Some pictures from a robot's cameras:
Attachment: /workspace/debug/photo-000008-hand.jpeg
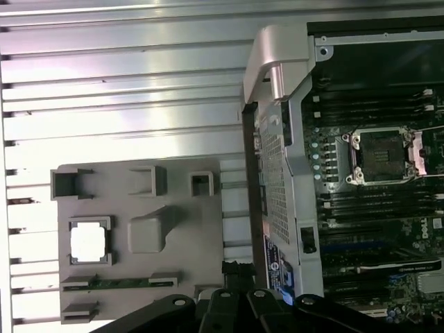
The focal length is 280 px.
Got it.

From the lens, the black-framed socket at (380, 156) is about 36.1 cm away.
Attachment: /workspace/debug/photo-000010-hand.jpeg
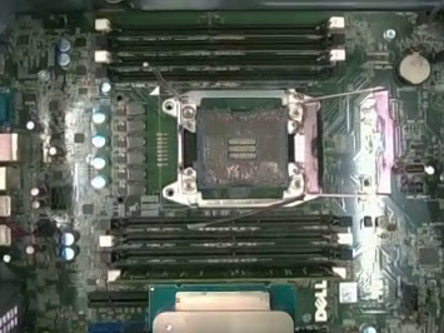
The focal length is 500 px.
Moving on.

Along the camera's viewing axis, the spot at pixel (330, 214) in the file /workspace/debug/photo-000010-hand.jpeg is 32.7 cm out.
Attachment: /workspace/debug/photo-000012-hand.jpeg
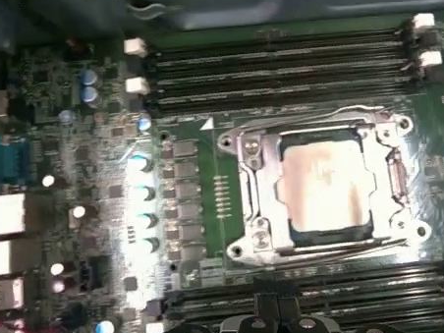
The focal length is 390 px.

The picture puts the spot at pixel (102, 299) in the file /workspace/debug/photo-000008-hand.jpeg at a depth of 35.9 cm.
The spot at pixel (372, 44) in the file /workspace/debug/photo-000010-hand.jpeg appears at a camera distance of 33.3 cm.
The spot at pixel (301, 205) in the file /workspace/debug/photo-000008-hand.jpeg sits 20.7 cm from the camera.
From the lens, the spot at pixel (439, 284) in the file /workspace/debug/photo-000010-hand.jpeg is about 33.3 cm away.
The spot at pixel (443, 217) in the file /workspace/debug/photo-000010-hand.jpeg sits 33.4 cm from the camera.
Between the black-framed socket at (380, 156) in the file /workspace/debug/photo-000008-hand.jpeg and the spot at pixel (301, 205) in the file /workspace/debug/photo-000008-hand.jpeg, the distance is 22.0 cm.
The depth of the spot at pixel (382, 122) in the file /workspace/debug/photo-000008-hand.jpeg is 36.3 cm.
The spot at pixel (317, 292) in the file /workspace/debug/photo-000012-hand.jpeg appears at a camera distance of 19.2 cm.
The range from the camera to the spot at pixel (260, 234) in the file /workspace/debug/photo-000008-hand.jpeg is 35.6 cm.
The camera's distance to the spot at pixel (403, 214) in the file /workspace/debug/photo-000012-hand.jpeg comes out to 19.1 cm.
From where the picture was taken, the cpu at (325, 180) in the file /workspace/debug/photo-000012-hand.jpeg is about 19.3 cm away.
